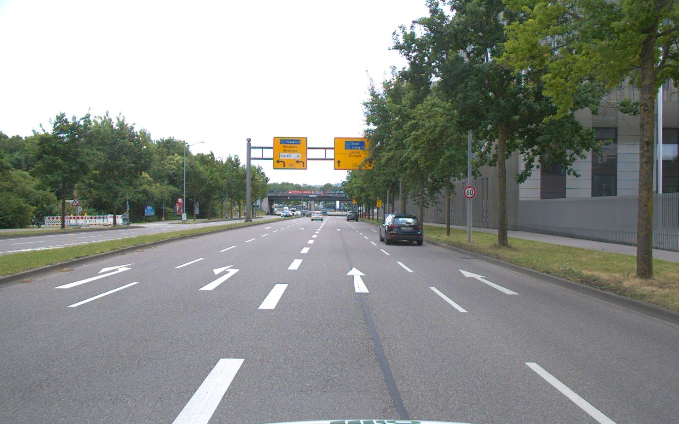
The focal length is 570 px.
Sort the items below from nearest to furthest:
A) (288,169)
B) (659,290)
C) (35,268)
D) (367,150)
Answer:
(659,290), (35,268), (367,150), (288,169)

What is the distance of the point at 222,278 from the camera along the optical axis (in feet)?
40.7

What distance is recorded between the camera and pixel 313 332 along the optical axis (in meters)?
7.11

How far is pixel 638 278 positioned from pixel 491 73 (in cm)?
975

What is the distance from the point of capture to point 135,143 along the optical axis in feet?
171

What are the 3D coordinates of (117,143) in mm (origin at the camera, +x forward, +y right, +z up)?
(49747, -19782, 5409)

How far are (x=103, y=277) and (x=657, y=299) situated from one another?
10706mm

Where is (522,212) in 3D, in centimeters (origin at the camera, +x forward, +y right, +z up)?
(4007, 1243, -25)

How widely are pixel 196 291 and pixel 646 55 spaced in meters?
10.2

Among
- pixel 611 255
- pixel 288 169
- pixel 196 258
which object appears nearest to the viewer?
pixel 196 258

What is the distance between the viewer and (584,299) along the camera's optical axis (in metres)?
10.1

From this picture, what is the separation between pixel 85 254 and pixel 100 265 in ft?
4.55

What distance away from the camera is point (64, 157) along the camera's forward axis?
4178 centimetres

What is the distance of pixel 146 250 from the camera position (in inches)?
782

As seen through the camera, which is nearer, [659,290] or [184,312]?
[184,312]

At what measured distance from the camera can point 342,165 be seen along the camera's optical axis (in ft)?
180

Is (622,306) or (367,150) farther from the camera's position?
(367,150)

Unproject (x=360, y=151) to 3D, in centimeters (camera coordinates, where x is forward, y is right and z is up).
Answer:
(5477, 151, 526)

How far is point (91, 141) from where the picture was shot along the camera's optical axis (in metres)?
42.1

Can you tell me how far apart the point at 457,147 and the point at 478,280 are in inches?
725

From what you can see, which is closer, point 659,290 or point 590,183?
point 659,290

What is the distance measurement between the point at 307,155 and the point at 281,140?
11.7ft

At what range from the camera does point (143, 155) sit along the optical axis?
5145cm
